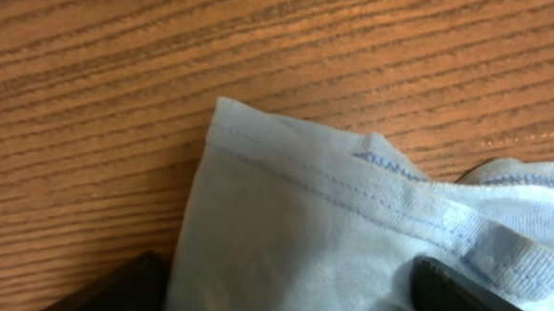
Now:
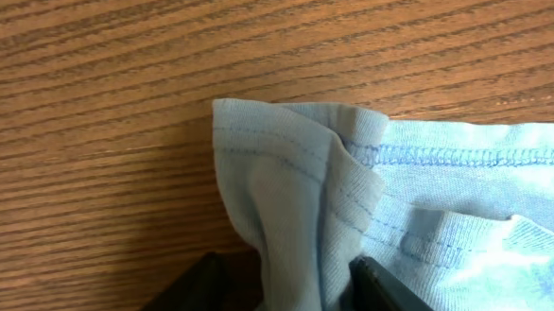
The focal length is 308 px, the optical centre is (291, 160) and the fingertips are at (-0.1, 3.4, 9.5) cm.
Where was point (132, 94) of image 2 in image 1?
[120, 137]
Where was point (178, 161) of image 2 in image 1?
[163, 204]
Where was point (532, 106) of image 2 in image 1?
[517, 146]
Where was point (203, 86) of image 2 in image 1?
[189, 129]
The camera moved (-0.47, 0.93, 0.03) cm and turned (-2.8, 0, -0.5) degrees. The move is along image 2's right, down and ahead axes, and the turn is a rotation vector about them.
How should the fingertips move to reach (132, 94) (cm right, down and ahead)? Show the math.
In image 1: (120, 137)
Lens distortion: small
With the camera's turn undone = (120, 137) rotated by (2.8, 0, 0.5) degrees = (119, 120)
Parallax in y = 120 - 94 = 26 px
Pixels from centre = 120 - 160 = -40 px
Depth = (focal length * move down - pixels from centre * move ahead) / parallax = (308 * 0.93 - (-40) * 0.03) / 26 = (286.44 - (-1.2)) / 26 = 287.64 / 26 = 11.1 cm
Right of the camera = (x - centre x) * depth / focal length = (132 - 291) * 11.1 / 308 = -5.7 cm
Down from the camera = (y - centre y) * depth / focal length = (94 - 160) * 11.1 / 308 = -2.4 cm
Offset = (right, down, depth) - fingertips = (-5.7, -2.4, 11.1) - (-0.1, 3.4, 9.5) = (-5.6, -5.8, 1.6) cm
Would the fingertips close on that exact spot? no
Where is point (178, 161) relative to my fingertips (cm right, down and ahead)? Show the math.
In image 1: (163, 204)
Lens distortion: small
With the camera's turn undone = (163, 204) rotated by (2.8, 0, 0.5) degrees = (163, 188)
Parallax in y = 188 - 161 = 27 px
Pixels from centre = 188 - 160 = 28 px
Depth = (focal length * move down - pixels from centre * move ahead) / parallax = (308 * 0.93 - 28 * 0.03) / 27 = (286.44 - 0.84) / 27 = 285.6 / 27 = 10.6 cm
Right of the camera = (x - centre x) * depth / focal length = (178 - 291) * 10.6 / 308 = -3.9 cm
Down from the camera = (y - centre y) * depth / focal length = (161 - 160) * 10.6 / 308 = 0.0 cm
Offset = (right, down, depth) - fingertips = (-3.9, 0.0, 10.6) - (-0.1, 3.4, 9.5) = (-3.8, -3.4, 1.1) cm
Would the fingertips close on that exact spot? no
